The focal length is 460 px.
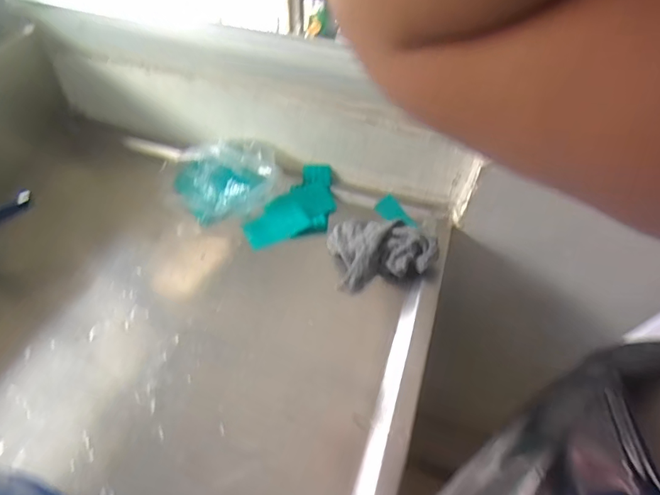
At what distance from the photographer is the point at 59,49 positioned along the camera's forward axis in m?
0.63

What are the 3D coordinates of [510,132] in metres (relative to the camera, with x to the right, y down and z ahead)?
(0.075, -0.048, 0.191)

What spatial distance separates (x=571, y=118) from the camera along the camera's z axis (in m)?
0.18

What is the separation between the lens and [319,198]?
626 mm

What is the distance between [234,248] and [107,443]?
25.3 centimetres

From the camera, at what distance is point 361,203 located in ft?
2.12

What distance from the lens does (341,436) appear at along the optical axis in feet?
1.45

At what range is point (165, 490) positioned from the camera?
0.40 metres

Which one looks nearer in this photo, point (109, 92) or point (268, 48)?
point (268, 48)

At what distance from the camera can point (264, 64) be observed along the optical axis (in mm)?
562

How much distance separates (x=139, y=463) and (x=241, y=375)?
117mm

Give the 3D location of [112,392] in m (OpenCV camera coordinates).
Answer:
(-0.215, 0.143, 0.452)

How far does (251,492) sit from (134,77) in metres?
0.54

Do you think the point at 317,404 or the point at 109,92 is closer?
the point at 317,404

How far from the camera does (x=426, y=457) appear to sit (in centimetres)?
104.6

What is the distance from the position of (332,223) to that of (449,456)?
0.70 m

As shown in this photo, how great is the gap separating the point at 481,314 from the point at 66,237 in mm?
761

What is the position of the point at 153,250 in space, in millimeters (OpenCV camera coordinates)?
(-220, 4, 572)

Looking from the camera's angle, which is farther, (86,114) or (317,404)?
(86,114)

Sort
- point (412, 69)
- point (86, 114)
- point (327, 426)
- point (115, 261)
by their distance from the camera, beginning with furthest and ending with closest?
point (86, 114) → point (115, 261) → point (327, 426) → point (412, 69)

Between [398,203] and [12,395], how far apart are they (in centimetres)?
48.7

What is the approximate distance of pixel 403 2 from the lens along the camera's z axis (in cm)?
16.7

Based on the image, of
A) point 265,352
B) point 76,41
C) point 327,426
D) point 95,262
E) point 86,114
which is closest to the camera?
point 327,426
